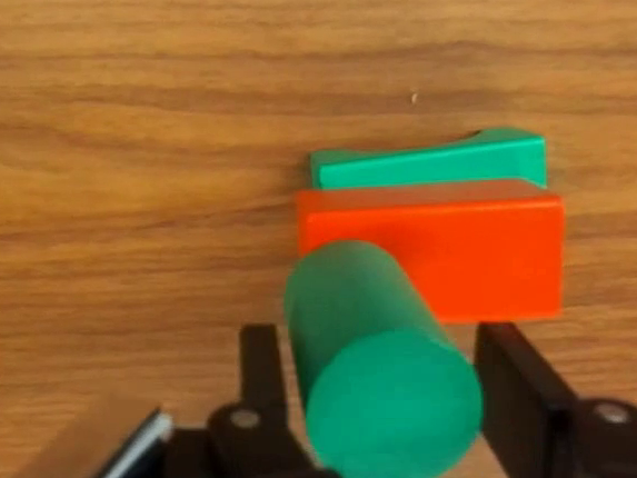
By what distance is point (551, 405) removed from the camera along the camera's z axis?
12.8 centimetres

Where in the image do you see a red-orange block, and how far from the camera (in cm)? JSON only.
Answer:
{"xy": [487, 261], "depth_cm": 19.3}

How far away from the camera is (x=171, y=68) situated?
24.0cm

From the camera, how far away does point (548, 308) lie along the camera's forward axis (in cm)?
19.8

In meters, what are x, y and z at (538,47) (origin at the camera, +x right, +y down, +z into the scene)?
(0.063, -0.055, 0.245)

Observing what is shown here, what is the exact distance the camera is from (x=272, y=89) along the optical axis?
0.796 feet

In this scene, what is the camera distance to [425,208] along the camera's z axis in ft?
0.62

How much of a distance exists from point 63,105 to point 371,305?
0.13 metres

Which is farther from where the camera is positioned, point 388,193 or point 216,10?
point 216,10

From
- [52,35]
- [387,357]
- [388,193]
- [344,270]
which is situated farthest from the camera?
[52,35]

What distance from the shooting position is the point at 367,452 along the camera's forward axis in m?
0.14

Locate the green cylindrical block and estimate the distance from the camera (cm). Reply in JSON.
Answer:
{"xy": [394, 408], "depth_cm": 14.3}

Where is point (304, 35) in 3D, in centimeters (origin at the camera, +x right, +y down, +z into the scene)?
(-0.5, -5.9, 24.0)

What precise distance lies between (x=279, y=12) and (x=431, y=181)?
6.7 cm

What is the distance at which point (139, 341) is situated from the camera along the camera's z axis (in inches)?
9.96

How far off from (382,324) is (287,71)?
4.71 inches

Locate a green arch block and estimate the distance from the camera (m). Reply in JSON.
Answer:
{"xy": [454, 163], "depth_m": 0.220}

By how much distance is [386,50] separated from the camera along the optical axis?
243mm

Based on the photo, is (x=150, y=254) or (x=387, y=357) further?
(x=150, y=254)

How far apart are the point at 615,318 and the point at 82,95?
0.18m
